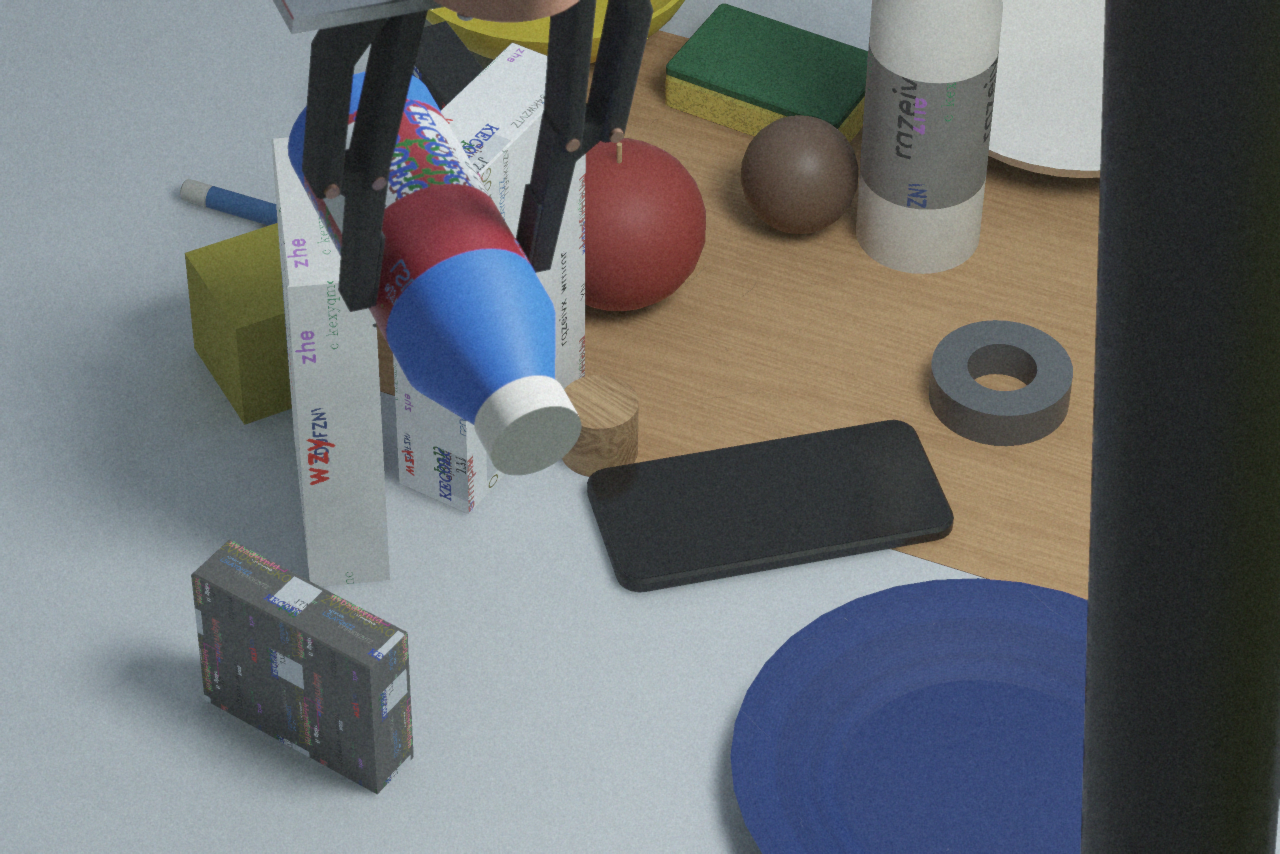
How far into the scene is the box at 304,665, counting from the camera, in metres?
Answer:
~1.42 meters
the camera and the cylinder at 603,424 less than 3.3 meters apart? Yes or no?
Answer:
Yes
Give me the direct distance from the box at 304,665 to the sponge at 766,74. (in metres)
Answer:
~0.47 meters
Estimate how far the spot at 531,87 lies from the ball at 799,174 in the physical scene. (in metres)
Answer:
~0.22 meters
